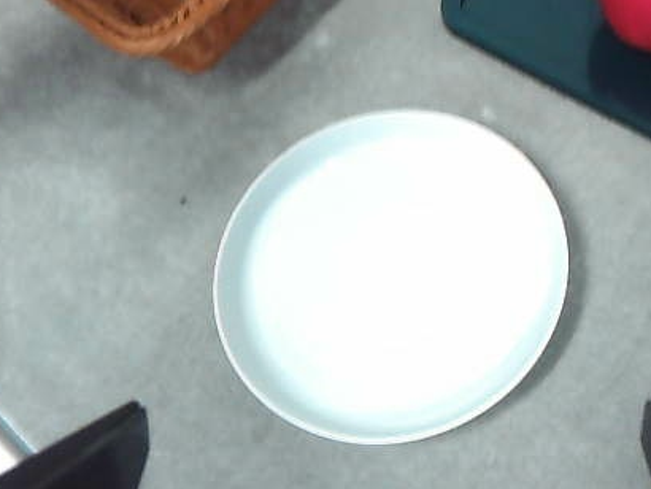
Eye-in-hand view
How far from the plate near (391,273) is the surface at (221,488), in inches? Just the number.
5.4

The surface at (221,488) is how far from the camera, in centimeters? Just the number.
36.2

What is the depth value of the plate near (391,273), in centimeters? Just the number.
38.2

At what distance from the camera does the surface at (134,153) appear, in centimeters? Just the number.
47.2

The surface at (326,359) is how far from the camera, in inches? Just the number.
14.6

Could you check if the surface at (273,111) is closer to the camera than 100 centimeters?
yes

